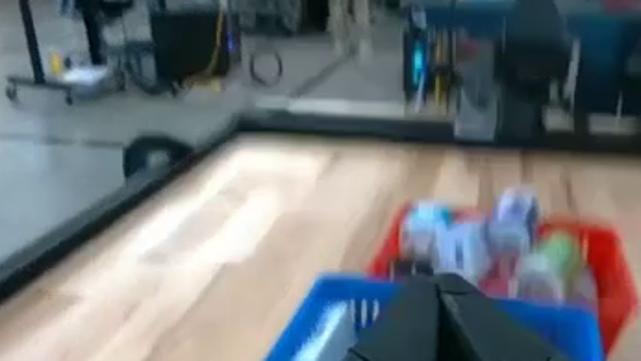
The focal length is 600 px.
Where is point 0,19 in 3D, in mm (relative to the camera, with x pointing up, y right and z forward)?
(1464, -2886, 5765)

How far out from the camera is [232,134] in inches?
30.92

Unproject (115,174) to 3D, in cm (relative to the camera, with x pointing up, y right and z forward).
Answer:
(2.4, -95.1, 292.5)

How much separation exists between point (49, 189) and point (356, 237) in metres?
2.57

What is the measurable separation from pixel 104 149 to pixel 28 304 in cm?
296.8

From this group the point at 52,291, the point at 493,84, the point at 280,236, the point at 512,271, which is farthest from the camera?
the point at 493,84

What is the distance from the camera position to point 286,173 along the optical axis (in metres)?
0.67

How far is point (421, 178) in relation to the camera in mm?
642

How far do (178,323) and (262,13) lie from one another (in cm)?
470.4

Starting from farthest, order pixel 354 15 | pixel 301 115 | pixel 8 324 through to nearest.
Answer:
1. pixel 354 15
2. pixel 301 115
3. pixel 8 324

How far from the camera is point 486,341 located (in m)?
0.07

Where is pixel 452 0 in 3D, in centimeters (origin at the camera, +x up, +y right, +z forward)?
(32.4, 24.1, 106.9)

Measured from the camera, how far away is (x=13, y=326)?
416 millimetres

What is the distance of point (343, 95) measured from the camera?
372.8cm

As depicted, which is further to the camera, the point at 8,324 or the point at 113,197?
the point at 113,197

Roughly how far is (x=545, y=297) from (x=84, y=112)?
3839mm

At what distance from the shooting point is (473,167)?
0.67 m

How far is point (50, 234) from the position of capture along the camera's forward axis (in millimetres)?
512

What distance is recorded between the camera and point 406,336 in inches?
3.05

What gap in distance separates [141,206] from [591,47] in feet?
2.46

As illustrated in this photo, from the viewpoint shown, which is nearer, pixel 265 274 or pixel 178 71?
pixel 265 274

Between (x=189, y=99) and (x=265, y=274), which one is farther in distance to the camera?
(x=189, y=99)

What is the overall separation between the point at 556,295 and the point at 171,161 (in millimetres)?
452
